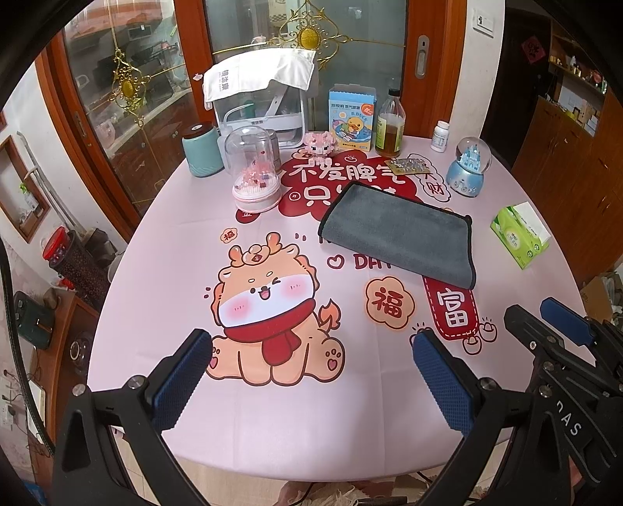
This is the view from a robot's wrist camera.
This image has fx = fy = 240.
Input: How far apart, point to point, are the spot at pixel [365, 66] and the snow globe at [467, 167] in centimetres?
Output: Estimated: 44.8 cm.
Input: Point to the grey towel.
Output: [397, 232]
Input: Work out how far the spot at pixel [163, 388] is from the camera's viewpoint. (Unit: centimetres)
Output: 6.5 cm or so.
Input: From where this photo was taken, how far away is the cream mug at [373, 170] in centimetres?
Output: This photo doesn't show any cream mug.
